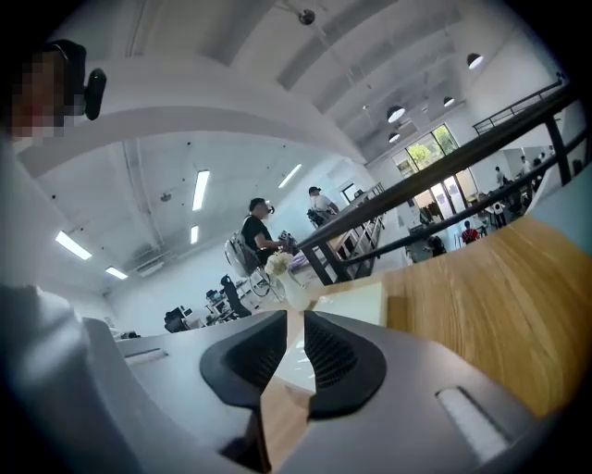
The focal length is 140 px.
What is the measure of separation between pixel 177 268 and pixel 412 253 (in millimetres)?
8697

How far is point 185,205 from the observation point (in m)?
3.41

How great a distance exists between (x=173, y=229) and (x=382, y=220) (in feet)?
20.48

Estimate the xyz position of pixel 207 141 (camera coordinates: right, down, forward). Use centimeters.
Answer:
(-179.0, -199.2, 220.5)

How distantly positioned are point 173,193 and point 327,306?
4.10 m

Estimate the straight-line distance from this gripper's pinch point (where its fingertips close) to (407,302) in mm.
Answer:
391

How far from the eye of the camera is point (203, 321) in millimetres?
4101

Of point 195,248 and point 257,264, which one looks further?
point 195,248

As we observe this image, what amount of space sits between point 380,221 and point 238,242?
282.3cm

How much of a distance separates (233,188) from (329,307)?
503.2cm

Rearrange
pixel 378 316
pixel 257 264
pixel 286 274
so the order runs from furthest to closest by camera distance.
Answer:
pixel 257 264
pixel 286 274
pixel 378 316

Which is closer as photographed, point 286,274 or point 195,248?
point 286,274

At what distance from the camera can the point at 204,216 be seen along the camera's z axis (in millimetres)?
4666

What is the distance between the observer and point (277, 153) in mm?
4158

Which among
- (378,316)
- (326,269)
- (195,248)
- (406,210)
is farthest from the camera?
(406,210)

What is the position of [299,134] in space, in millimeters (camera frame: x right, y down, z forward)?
(42, -1410, 1621)

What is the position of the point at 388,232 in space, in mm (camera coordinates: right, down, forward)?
(1820, -131, 2446)

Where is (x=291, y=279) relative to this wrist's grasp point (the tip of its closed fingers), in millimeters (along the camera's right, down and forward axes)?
(-13, 134, 539)

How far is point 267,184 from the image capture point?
582.3cm

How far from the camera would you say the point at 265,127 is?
3.938 ft

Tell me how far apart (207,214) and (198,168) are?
7.907 feet

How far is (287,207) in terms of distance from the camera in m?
6.16

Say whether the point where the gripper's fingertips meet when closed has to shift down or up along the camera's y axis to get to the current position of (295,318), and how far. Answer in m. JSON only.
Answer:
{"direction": "down", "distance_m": 0.324}

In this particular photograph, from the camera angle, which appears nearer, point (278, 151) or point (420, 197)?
point (278, 151)

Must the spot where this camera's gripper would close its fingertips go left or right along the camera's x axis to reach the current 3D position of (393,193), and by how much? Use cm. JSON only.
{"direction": "right", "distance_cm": 41.0}

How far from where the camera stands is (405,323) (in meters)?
0.26

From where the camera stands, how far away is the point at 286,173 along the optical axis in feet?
18.02
